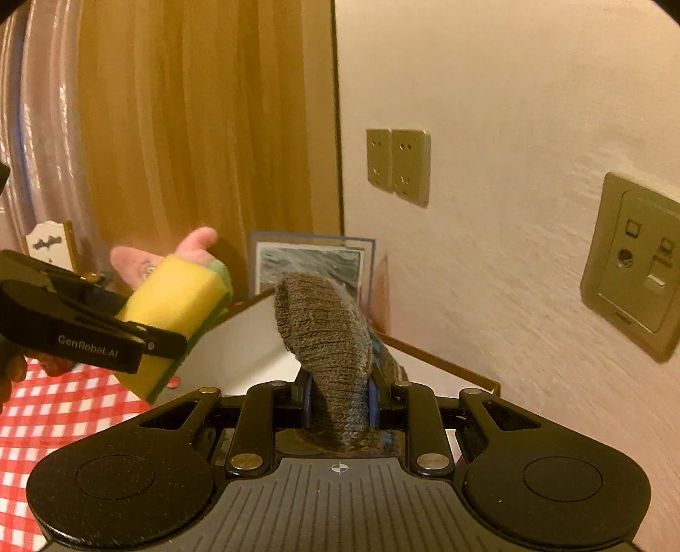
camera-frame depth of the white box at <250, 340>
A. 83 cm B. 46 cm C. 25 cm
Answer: B
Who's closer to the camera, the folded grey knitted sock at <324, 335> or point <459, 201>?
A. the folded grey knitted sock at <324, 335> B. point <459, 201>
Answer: A
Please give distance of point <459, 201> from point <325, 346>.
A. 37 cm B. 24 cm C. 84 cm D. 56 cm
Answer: B
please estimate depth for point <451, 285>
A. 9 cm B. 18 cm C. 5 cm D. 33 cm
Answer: D
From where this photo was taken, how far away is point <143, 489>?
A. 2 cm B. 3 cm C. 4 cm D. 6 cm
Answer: C
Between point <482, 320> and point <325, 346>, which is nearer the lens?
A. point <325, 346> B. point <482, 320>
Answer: A
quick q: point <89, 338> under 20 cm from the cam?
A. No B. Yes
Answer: B
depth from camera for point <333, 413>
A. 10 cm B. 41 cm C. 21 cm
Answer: A
